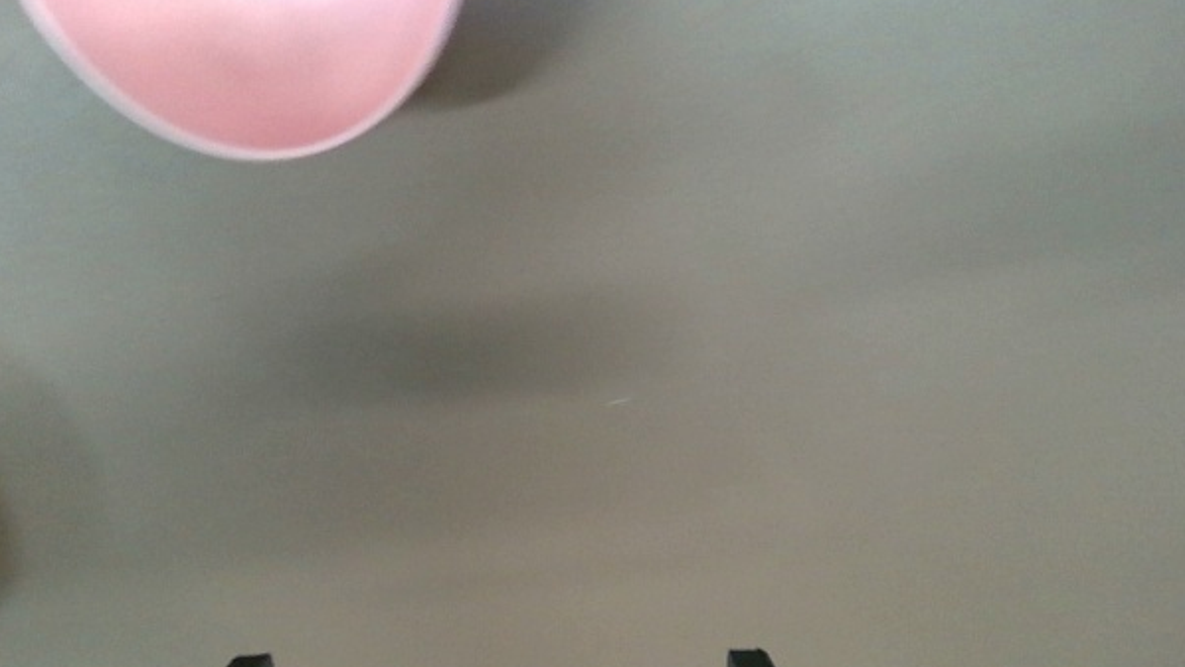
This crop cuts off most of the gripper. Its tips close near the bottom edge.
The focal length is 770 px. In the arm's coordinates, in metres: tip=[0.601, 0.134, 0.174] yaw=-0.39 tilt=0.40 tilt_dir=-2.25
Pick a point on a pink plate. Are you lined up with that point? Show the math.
Pink plate: pixel (256, 32)
Where the gripper would land: (576, 322)
Error right in the image ≈ -0.112 m
Error up in the image ≈ 0.111 m
Image right, in the arm's axes = (cos(yaw), sin(yaw)) = (cos(-0.39), sin(-0.39)) = (0.925, -0.380)
Image up, in the arm's axes = (-sin(yaw), cos(yaw)) = (0.380, 0.925)
Move = error right · image right + error up · image up = -0.112 · (0.925, -0.380) + 0.111 · (0.380, 0.925) = (-0.061, 0.145) m
Target = tip + move = (0.601, 0.134) + (-0.061, 0.145) = (0.540, 0.279) m
Distance to move = √((-0.061)² + 0.145²) = 0.157 m
Lined up (within 0.02 m)? 0.157 ≥ 0.02, so no
